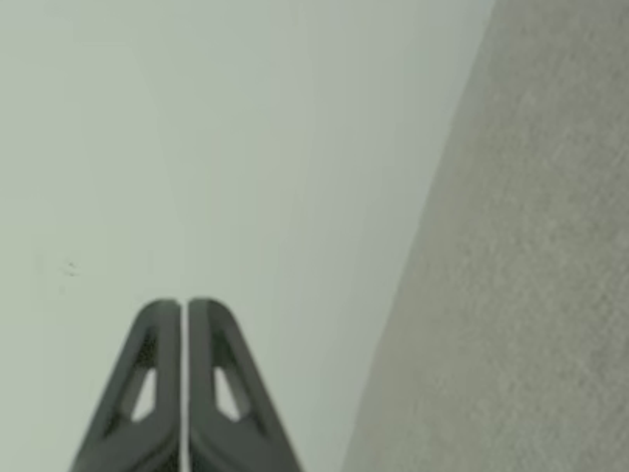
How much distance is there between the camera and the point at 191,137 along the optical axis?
2.133 feet

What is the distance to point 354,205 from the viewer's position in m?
0.70

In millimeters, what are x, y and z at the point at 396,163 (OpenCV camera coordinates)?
(68, -62, 683)

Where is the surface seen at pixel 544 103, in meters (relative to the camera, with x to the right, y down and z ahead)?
(0.087, -0.051, 0.316)

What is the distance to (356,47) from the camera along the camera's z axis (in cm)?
62.2

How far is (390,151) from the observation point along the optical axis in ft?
2.22

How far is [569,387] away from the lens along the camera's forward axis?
27.2 cm

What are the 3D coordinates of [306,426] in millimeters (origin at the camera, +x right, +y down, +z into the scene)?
(-10, 211, 844)

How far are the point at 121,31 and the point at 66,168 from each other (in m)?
0.14

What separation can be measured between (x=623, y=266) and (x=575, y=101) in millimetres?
70

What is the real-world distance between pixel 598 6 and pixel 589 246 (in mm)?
83

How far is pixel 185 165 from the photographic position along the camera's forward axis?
66.3 centimetres

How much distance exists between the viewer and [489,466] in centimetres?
32.2

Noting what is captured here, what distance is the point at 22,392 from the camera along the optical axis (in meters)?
0.79

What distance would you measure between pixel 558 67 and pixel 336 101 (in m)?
0.35

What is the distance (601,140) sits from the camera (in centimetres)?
27.3
